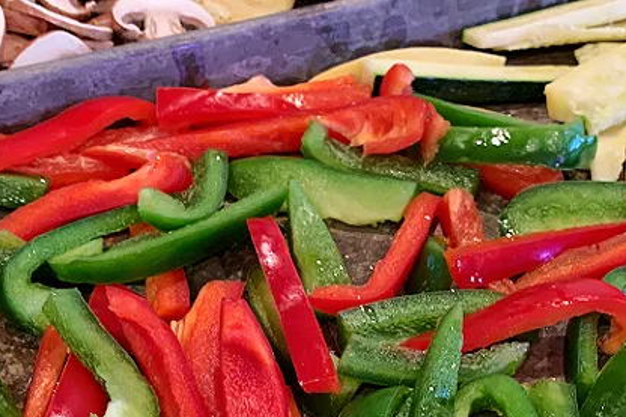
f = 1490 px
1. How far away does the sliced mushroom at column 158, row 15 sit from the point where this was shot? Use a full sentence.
The z-distance from the camera to the sliced mushroom at column 158, row 15 is 54.0 centimetres.
